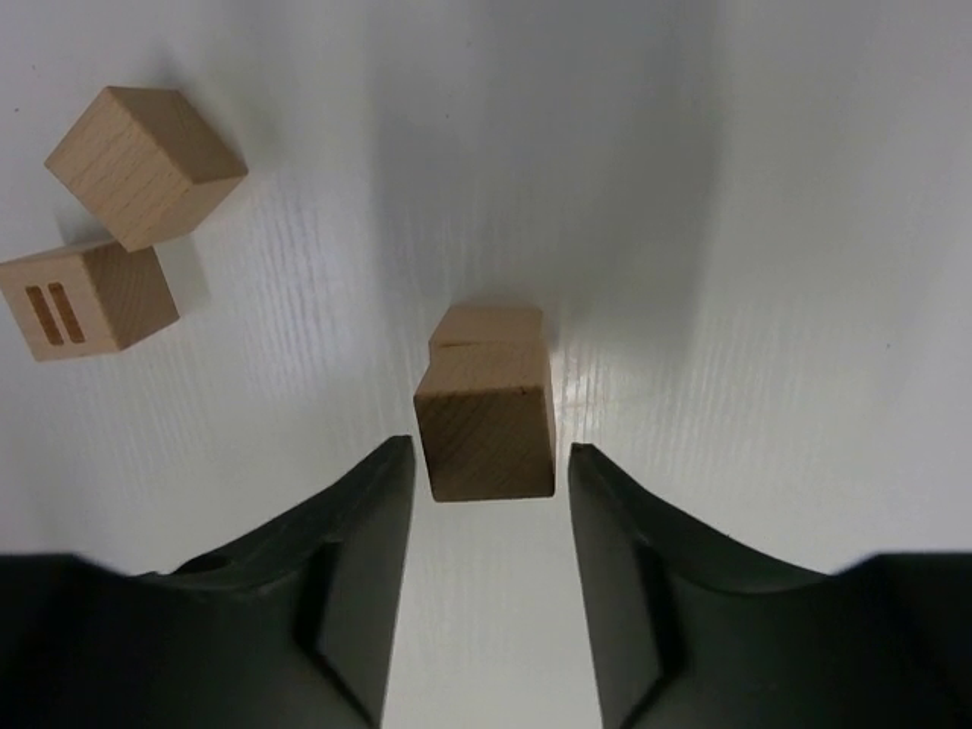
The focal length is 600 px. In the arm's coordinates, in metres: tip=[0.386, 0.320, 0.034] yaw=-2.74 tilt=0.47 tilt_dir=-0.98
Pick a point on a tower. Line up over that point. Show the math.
Tower: at (486, 418)
Where the gripper would land: (485, 458)
Error right in the image ≈ 0.001 m
Error up in the image ≈ 0.016 m
Image right, in the arm's axes = (cos(yaw), sin(yaw)) = (cos(-2.74), sin(-2.74)) = (-0.920, -0.391)
Image up, in the arm's axes = (-sin(yaw), cos(yaw)) = (0.391, -0.920)
Move = error right × image right + error up × image up = 0.001 × (-0.920, -0.391) + 0.016 × (0.391, -0.920) = (0.005, -0.015) m
Goal = tip + move = (0.386, 0.320) + (0.005, -0.015) = (0.391, 0.305) m
Length of the move = √(0.005² + (-0.015)²) = 0.016 m
Lined up before moving (within 0.02 m)? 0.016 < 0.02, so yes
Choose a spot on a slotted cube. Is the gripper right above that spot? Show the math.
Slotted cube: at (84, 301)
Where the gripper would land: (485, 458)
Error right in the image ≈ -0.116 m
Error up in the image ≈ 0.031 m
Image right, in the arm's axes = (cos(yaw), sin(yaw)) = (cos(-2.74), sin(-2.74)) = (-0.920, -0.391)
Image up, in the arm's axes = (-sin(yaw), cos(yaw)) = (0.391, -0.920)
Move = error right × image right + error up × image up = -0.116 × (-0.920, -0.391) + 0.031 × (0.391, -0.920) = (0.119, 0.017) m
Goal = tip + move = (0.386, 0.320) + (0.119, 0.017) = (0.505, 0.337) m
Length of the move = √(0.119² + 0.017²) = 0.120 m
Lined up (within 0.02 m)? 0.120 ≥ 0.02, so no
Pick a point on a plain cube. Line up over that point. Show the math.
Plain cube: at (146, 146)
Where the gripper would land: (485, 458)
Error right in the image ≈ -0.087 m
Error up in the image ≈ 0.072 m
Image right, in the arm's axes = (cos(yaw), sin(yaw)) = (cos(-2.74), sin(-2.74)) = (-0.920, -0.391)
Image up, in the arm's axes = (-sin(yaw), cos(yaw)) = (0.391, -0.920)
Move = error right × image right + error up × image up = -0.087 × (-0.920, -0.391) + 0.072 × (0.391, -0.920) = (0.108, -0.032) m
Goal = tip + move = (0.386, 0.320) + (0.108, -0.032) = (0.494, 0.288) m
Length of the move = √(0.108² + (-0.032)²) = 0.113 m
Lined up before moving (within 0.02 m)? 0.113 ≥ 0.02, so no
